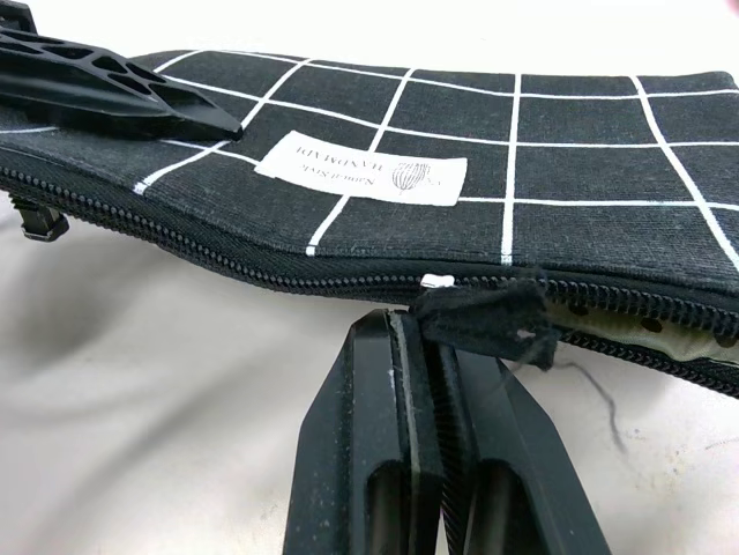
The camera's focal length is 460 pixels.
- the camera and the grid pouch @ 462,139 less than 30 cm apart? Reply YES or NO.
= YES
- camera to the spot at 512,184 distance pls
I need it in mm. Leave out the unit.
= 114
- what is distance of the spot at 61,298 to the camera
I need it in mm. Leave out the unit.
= 191
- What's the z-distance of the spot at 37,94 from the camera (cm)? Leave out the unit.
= 12.8
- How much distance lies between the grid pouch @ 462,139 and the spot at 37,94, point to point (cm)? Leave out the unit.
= 12.3
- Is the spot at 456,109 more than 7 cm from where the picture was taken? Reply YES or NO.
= YES
